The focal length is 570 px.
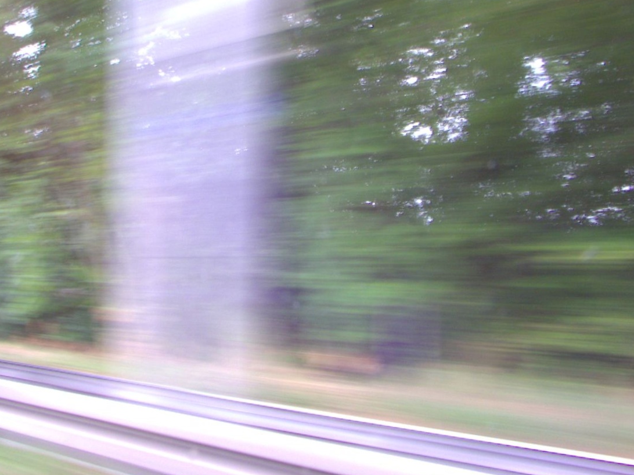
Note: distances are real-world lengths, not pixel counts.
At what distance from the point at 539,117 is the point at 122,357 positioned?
684 centimetres

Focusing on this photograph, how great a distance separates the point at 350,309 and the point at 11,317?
6568 millimetres

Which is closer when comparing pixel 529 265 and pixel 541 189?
pixel 541 189

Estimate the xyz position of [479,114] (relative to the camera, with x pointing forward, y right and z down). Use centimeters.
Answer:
(1036, 286, -208)

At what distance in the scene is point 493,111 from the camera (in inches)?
365

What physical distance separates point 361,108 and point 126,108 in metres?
3.25

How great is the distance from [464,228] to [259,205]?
1393cm

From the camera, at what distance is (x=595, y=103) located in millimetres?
8490

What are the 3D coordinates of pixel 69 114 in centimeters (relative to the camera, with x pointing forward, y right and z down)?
(740, -329, -157)

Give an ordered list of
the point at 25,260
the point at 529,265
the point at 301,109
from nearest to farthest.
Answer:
1. the point at 301,109
2. the point at 25,260
3. the point at 529,265

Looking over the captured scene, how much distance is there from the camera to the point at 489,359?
777 cm

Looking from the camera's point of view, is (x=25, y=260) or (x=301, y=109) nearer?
(x=301, y=109)

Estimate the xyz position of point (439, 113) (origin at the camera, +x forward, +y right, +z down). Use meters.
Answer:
(8.93, 1.87, -1.82)

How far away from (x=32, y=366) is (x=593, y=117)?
9.39 m

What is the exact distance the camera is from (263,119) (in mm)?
9287

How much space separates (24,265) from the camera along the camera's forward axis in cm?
1007

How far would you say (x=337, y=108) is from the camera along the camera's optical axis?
6.25 metres

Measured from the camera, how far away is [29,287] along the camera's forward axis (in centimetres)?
967

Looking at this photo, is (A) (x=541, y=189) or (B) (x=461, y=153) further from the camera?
(B) (x=461, y=153)

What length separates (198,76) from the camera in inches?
109

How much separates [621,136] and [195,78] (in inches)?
248

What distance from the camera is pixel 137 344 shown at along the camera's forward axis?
24.6ft

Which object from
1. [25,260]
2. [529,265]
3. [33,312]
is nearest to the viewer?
[25,260]
